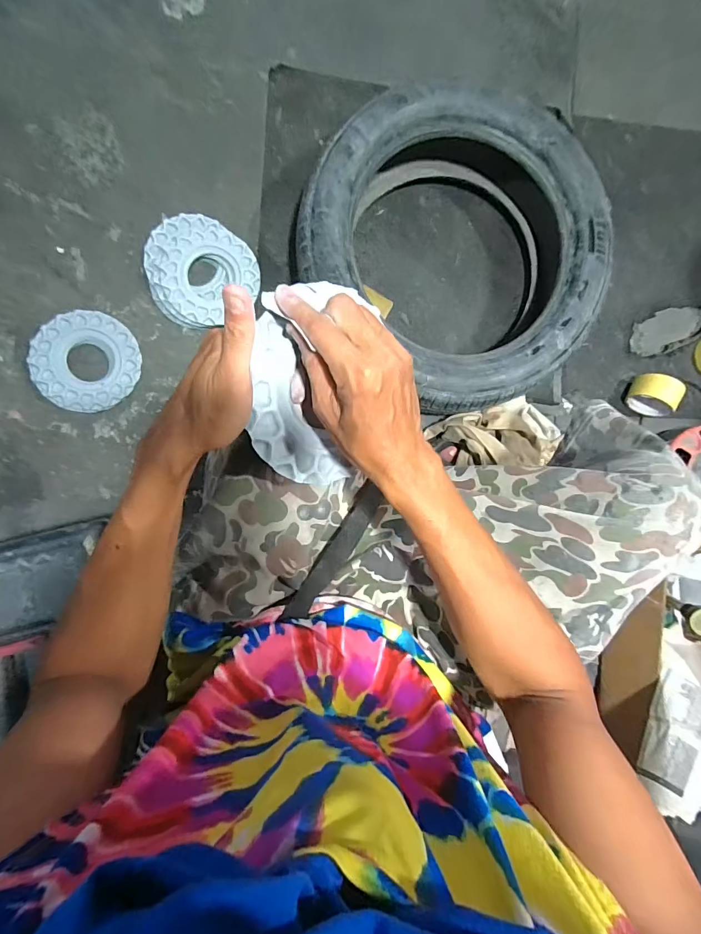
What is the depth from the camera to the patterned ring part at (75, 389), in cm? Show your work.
Edges: (26, 361), (142, 361)
Physical span parallel to the image plane ≈ 20.4 cm
Span in pixels = 142 − 26 = 116 px
Focal length ≈ 400 px
Distance = focal length × physical span ÷ span in pixels = 400 × 20.4 ÷ 116 = 70.3 cm
